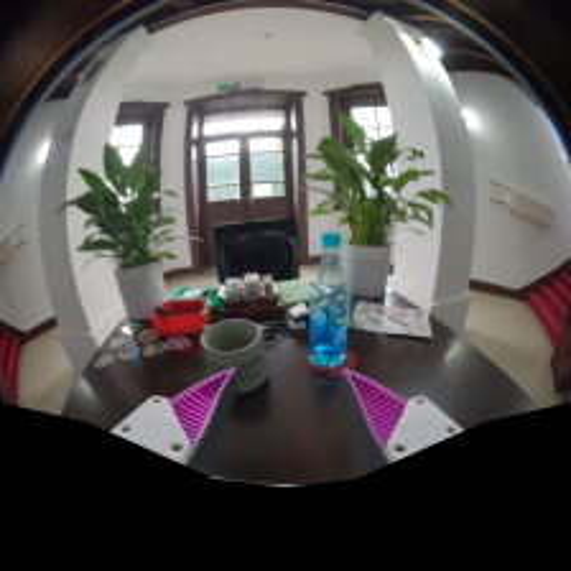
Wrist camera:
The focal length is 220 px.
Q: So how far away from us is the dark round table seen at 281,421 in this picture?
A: 27.1 cm.
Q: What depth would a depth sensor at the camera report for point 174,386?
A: 33.0 cm.
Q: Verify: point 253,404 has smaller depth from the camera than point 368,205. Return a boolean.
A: True
